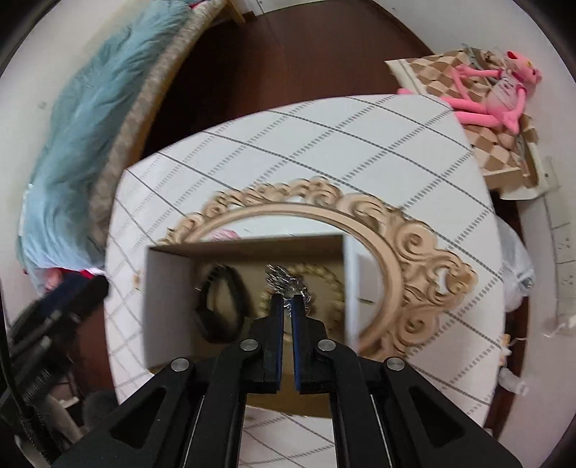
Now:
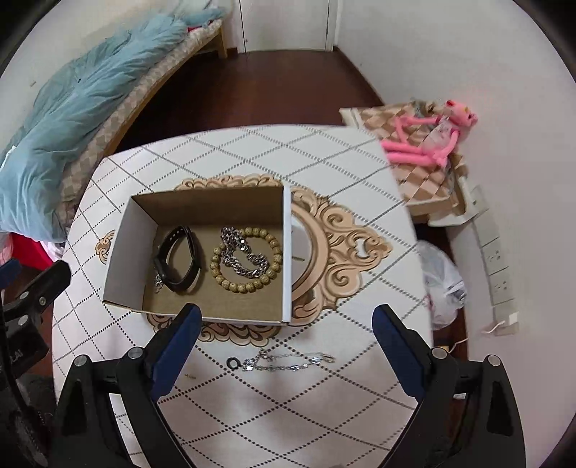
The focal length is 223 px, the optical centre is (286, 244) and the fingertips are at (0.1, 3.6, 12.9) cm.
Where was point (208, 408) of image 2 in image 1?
[266, 441]
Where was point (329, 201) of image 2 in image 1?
[402, 215]
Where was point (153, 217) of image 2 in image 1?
[185, 255]
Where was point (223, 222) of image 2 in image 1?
[267, 256]
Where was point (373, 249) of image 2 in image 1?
[456, 282]
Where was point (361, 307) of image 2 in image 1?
[433, 355]
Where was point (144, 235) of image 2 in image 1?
[178, 280]
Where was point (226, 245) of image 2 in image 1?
[275, 290]
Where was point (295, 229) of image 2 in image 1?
[361, 259]
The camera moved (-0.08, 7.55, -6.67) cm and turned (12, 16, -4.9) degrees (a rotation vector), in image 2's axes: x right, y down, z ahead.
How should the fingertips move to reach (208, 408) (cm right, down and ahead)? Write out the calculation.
Same point in image 1: (266, 441)
Lens distortion: too large to triangulate
Depth by eye: about 17.8 cm
Right of the camera: about -8.3 cm
Down from the camera: about 17.3 cm
Offset = (right, down, depth) - fingertips = (-8.3, 17.3, 17.8) - (0.1, 3.6, 12.9) = (-8.4, 13.7, 4.9) cm
Between the fingers? no
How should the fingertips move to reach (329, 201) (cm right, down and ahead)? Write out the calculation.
Same point in image 1: (402, 215)
Lens distortion: large, but it has little effect on this depth
Corrected for the turn = (402, 215) rotated by (-12, -16, 4.9) degrees = (331, 269)
Disparity in y = 269 - 201 = 68 px
Pixels from centre = 269 - 244 = 25 px
Depth = (focal length * move down - pixels from centre * move ahead) / disparity = (223 * 7.55 - 25 * (-6.67)) / 68 = (1683.65 - (-166.75)) / 68 = 1850.4 / 68 = 27.2 cm
Right of the camera: about 5.4 cm
Down from the camera: about -5.5 cm
Offset = (right, down, depth) - fingertips = (5.4, -5.5, 27.2) - (0.1, 3.6, 12.9) = (5.3, -9.1, 14.3) cm
Between the fingers? no
